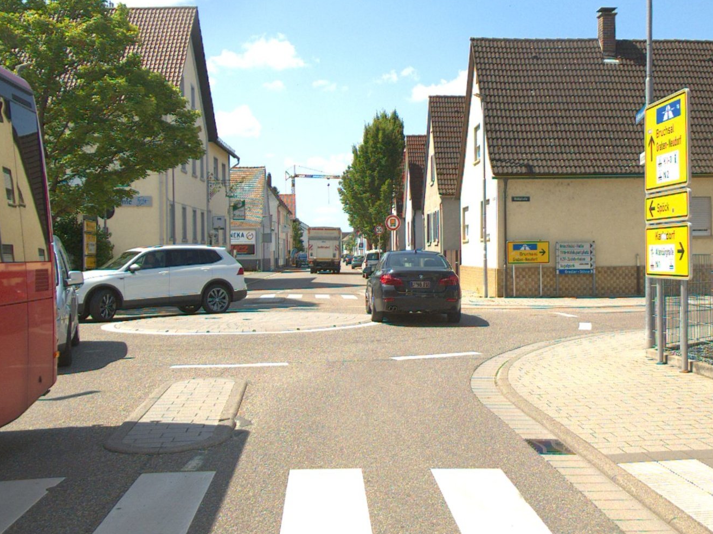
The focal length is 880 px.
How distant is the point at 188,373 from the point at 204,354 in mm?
2074

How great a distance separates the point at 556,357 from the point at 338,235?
5690 centimetres

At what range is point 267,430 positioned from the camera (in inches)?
297

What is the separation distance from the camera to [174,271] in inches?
835

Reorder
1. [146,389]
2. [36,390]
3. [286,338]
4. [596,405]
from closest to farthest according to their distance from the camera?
[36,390] < [596,405] < [146,389] < [286,338]

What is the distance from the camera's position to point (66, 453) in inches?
274

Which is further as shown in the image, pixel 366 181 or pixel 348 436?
pixel 366 181

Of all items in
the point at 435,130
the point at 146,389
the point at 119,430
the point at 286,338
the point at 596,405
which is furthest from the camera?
the point at 435,130

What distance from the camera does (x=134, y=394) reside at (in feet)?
32.2

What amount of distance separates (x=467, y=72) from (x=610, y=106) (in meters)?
5.61

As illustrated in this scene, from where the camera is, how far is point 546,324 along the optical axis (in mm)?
17748

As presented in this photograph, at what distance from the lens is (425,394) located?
941 cm

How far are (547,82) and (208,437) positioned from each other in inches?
1020

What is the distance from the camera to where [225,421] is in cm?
794

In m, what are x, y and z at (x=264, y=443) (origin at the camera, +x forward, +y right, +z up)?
(7.02, -0.73, -1.33)

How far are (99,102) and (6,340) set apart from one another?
19.0 metres

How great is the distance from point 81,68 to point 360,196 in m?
32.8

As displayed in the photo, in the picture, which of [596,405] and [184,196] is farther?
[184,196]

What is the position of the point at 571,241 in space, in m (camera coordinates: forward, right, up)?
(28.05, 6.97, 0.77)

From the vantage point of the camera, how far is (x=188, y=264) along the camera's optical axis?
22.9 m

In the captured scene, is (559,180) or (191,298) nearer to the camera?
(191,298)

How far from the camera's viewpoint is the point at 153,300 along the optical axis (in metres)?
20.8

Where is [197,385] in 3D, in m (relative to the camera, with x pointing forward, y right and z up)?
(10.08, -1.80, -1.28)
